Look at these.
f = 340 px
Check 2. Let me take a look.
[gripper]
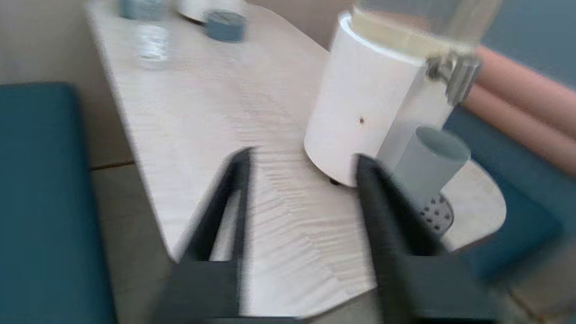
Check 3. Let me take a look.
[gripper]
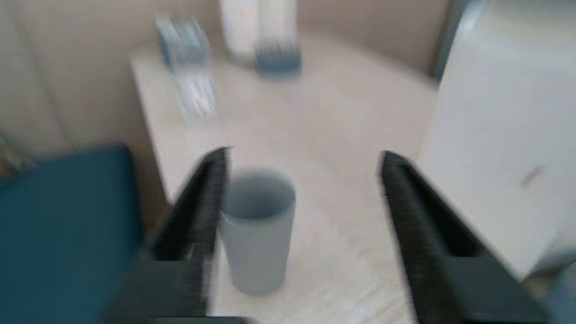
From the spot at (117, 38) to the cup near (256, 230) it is 100cm.
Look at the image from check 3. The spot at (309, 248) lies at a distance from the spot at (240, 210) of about 12cm.
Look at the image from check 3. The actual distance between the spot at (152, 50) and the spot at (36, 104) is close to 40cm.
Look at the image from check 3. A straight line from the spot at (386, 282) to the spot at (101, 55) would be 107cm long.
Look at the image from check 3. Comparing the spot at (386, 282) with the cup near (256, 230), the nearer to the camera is the cup near (256, 230).
